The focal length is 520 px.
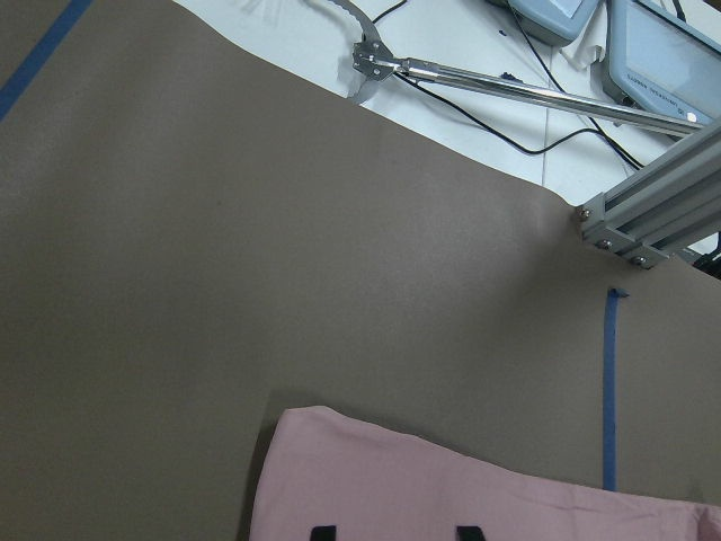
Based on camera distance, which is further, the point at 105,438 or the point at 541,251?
the point at 541,251

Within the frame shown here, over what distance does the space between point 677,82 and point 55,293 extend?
76.9 cm

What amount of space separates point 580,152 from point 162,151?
1.608ft

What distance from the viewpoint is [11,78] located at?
0.280m

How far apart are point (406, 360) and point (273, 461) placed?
0.094m

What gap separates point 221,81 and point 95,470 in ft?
0.761

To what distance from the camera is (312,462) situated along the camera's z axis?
0.258m

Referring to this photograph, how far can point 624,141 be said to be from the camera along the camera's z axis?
0.654 meters

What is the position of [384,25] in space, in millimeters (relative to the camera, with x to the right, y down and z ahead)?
(26, -269, 569)

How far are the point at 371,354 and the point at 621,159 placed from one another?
498mm

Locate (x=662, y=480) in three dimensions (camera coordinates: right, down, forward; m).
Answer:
(0.194, 0.133, 0.335)

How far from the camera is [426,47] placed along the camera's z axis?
1.900 ft

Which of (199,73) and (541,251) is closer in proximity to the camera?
(199,73)

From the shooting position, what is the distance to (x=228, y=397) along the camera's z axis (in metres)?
0.258

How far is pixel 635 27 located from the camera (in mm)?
713

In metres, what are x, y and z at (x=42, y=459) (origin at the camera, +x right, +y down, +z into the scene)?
(-0.135, 0.079, 0.221)

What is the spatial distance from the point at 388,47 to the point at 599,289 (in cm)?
31.0

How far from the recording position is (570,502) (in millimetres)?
304

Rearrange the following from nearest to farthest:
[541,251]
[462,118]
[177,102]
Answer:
[177,102] → [541,251] → [462,118]

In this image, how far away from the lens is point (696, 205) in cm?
33.6

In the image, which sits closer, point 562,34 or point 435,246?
point 435,246

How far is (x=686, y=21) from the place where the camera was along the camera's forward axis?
32.77 inches

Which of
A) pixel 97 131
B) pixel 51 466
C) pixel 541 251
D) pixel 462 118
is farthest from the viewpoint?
pixel 462 118
